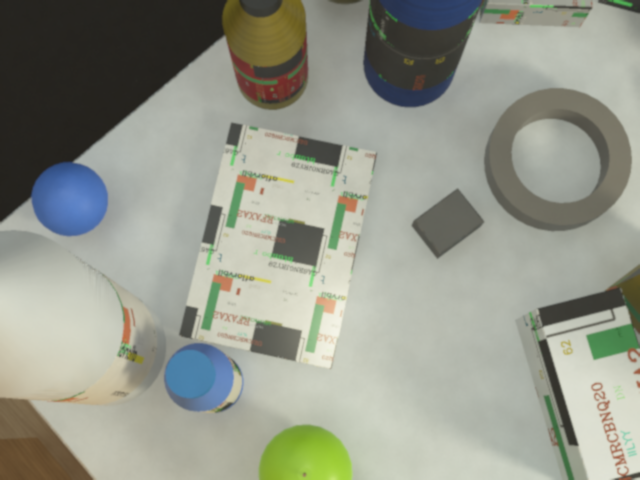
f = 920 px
Q: I'd like the distance from the camera to the bottle @ [203, 379].
A: 0.574 m.
Q: how far is the ball @ [69, 199] from the book @ [279, 245] in real life
A: 0.161 m.
Q: Are the camera and the ball @ [69, 199] separated by more than 1.6 m? Yes or no?
A: No.
Q: Is the book @ [279, 245] less than 0.4 m out from the lens? Yes or no?
A: No.
Q: Could you estimate how far the block @ [447, 223] is from the camera?
A: 0.705 m.
Q: Say the depth of the point at [52, 251].
A: 0.477 m.
Q: From where the camera stands, is the point at [224, 305] or the point at [33, 86] closer?
A: The point at [224, 305].
